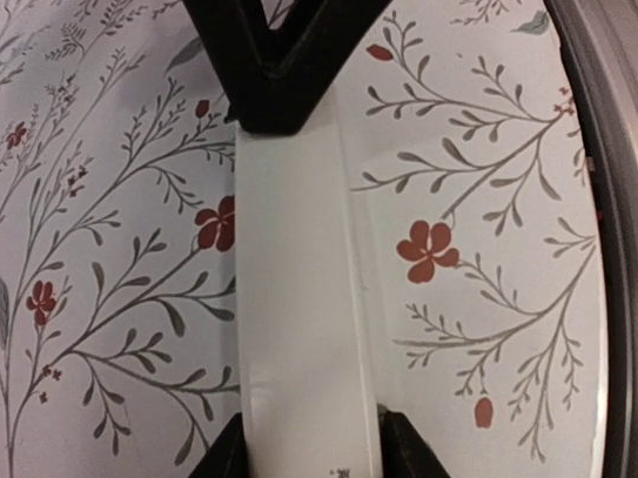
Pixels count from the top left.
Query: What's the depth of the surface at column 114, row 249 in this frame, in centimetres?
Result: approximately 12 centimetres
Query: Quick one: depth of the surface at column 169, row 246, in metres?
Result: approximately 0.12 metres
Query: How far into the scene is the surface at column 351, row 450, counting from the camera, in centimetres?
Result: approximately 8 centimetres
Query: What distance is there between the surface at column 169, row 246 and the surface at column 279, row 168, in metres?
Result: approximately 0.05 metres
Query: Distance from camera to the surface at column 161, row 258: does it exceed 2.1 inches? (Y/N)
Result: Y
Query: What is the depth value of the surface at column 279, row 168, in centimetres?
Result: approximately 10 centimetres
